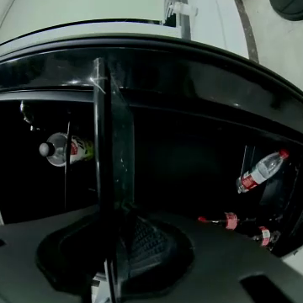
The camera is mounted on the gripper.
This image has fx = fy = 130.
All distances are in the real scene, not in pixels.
For the log: distance between the spot at pixel column 177, row 45 and the spot at pixel column 21, row 96? Answer in a sentence.
My estimate is 21.8 cm.
Which object lies further away from the lens, the spot at pixel column 21, row 96 or the spot at pixel column 194, row 35? Answer in a sentence.
I think the spot at pixel column 194, row 35.
Measure how far the spot at pixel column 34, row 47 and the spot at pixel column 76, row 228 are from each other. Answer in a sentence.
My estimate is 16.7 cm.
Give me the direct distance from the spot at pixel column 75, row 149 to the spot at pixel column 75, row 53. Answer in a sentence.
The distance is about 24.0 cm.
The spot at pixel column 177, row 45 and the spot at pixel column 76, row 228: which one is nearer to the camera? Answer in a sentence.
It looks like the spot at pixel column 76, row 228 is nearer.
Depth of the spot at pixel column 75, row 149 from the viewer? Tell me briefly.
About 27.1 cm from the camera.
